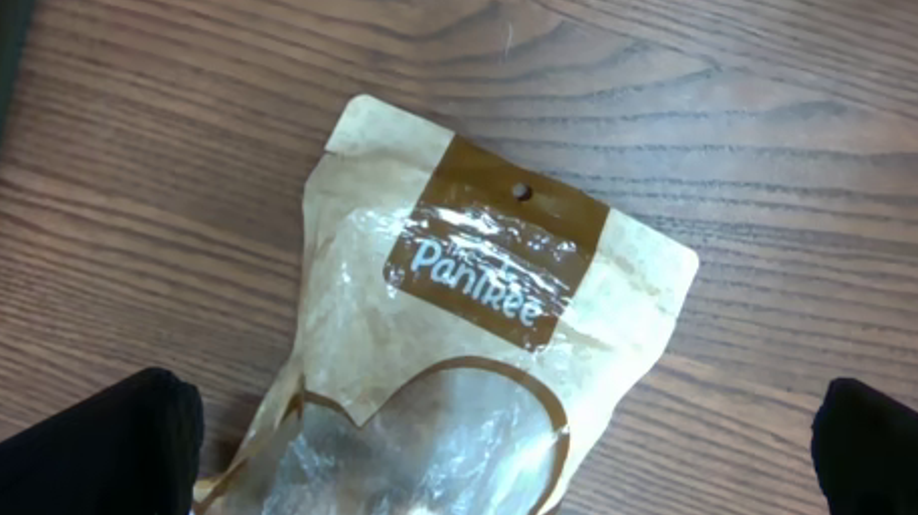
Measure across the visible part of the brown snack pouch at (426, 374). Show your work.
Actual span ≈ 12.7 cm
Edge pixels: (299, 322), (593, 444)
Span in pixels = √((593 − 299)² + (444 − 322)²) = 318 px
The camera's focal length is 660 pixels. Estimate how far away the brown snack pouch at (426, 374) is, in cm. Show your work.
Depth = focal length × actual span / span in pixels = 660 × 12.7 / 318 = 26.4 cm
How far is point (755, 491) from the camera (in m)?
0.270
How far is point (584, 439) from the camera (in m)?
0.264
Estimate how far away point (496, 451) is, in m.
0.250
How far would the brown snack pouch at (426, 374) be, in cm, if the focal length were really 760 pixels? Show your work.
Depth = focal length × actual span / span in pixels = 760 × 12.7 / 318 = 30.4 cm
